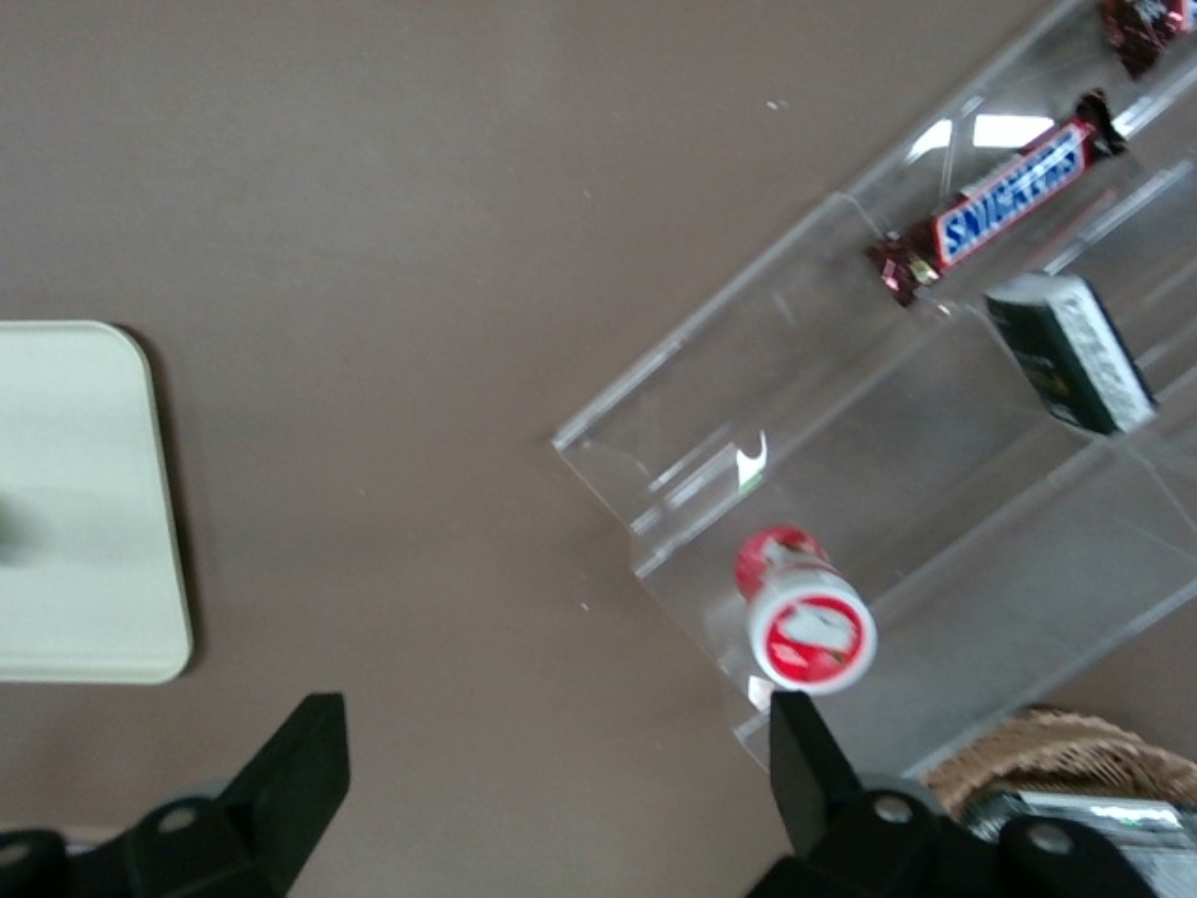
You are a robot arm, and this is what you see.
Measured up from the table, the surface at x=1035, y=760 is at 1.6 inches.
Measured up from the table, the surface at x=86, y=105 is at 0.0 inches.
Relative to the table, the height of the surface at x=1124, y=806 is 2.7 inches.
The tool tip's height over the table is 13.1 inches.
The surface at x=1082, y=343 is 5.6 inches above the table.
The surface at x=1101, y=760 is 1.5 inches above the table.
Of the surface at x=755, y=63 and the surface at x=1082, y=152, the surface at x=1082, y=152 is higher.
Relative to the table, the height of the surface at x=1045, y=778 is 1.4 inches.
